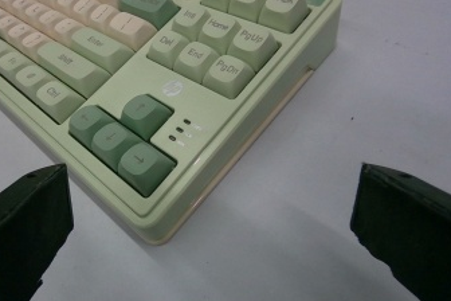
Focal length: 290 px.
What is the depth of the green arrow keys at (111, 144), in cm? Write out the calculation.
Physical size: about 1.6 cm
Endpoints: (101, 157), (125, 129)
Size in the image = sqrt((125 - 101)^2 + (157 - 129)^2) = 37 px
Depth = focal length * physical size / size in the image = 290 * 1.6 / 37 = 12.5 cm
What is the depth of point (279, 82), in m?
0.14
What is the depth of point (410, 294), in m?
0.10
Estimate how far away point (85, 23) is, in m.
0.18
